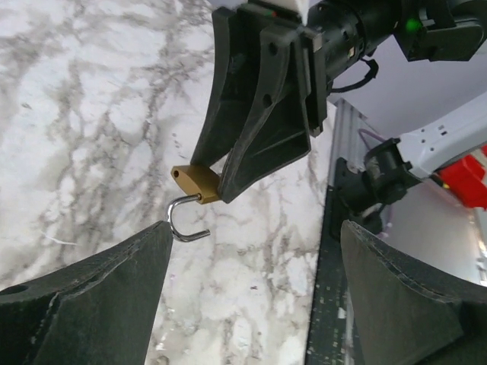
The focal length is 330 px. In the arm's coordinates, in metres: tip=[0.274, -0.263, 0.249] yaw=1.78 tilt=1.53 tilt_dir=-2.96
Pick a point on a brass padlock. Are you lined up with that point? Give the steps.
Brass padlock: pixel (192, 179)
Where the gripper would land if lowered vertically: (120, 335)
Gap right in the picture ~ -0.009 m (measured parallel to the ground, though from here the point appears right of the landing spot)
Gap up in the picture ~ 0.072 m
Picture right, in the arm's axes = (cos(yaw), sin(yaw)) = (cos(1.78), sin(1.78)) = (-0.208, 0.978)
Picture up, in the arm's axes = (-sin(yaw), cos(yaw)) = (-0.978, -0.208)
Move = gap right * picture right + gap up * picture up = -0.009 * (-0.208, 0.978) + 0.072 * (-0.978, -0.208) = (-0.069, -0.024) m
New position = tip + move = (0.274, -0.263) + (-0.069, -0.024) = (0.205, -0.287) m
Length of the move = sqrt((-0.069)**2 + (-0.024)**2) = 0.073 m
Lined up (within 0.02 m)? 0.073 >= 0.02, so no
